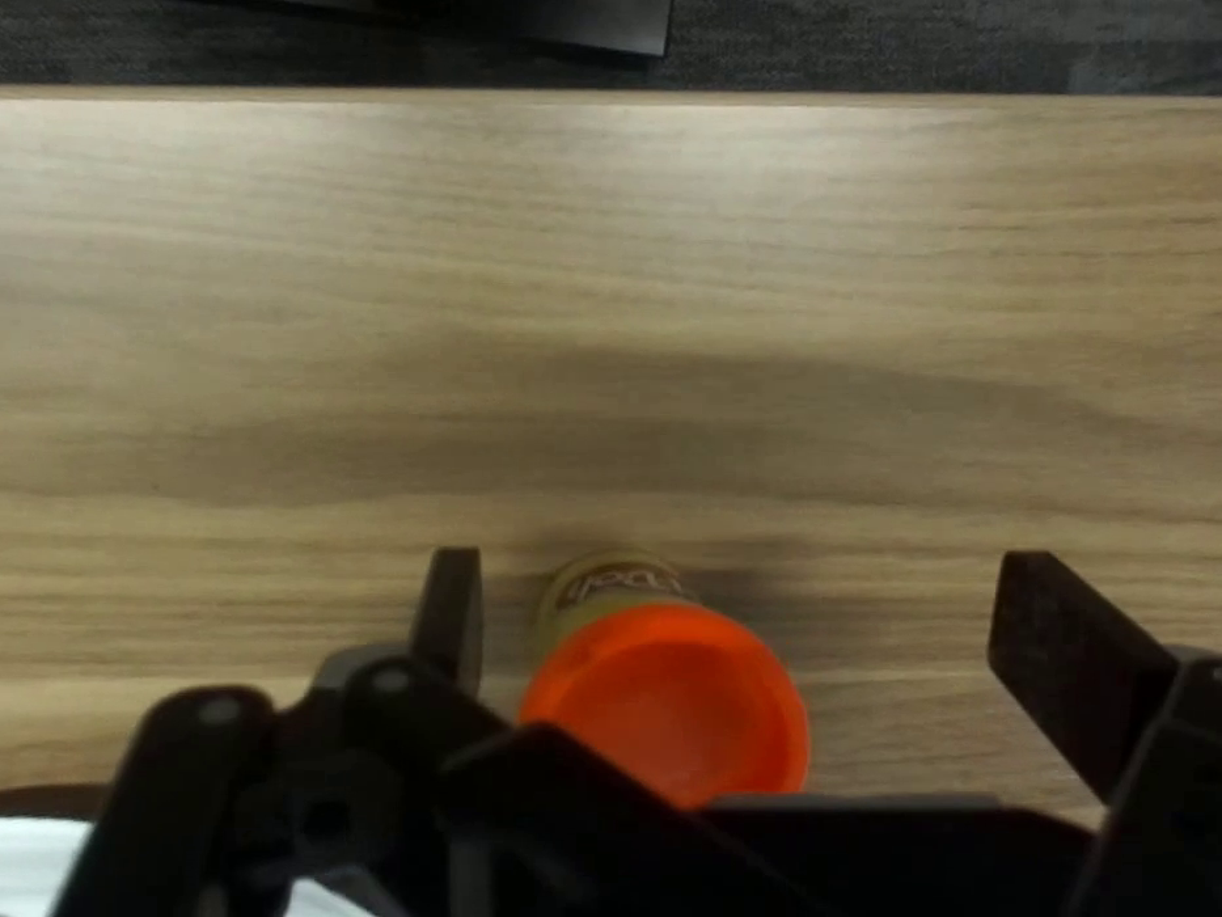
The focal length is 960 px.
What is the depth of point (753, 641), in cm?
16.4
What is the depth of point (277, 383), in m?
0.20
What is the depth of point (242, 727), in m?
0.10
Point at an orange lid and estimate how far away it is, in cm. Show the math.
Location: (663, 683)
Opposite edges: (567, 639), (807, 768)
Apparent span = sqrt((807 - 567)**2 + (768 - 639)**2) = 272 px
True span ~ 4.8 cm
Distance from the camera = focal length * true span / apparent span = 960 * 4.8 / 272 = 16.9 cm
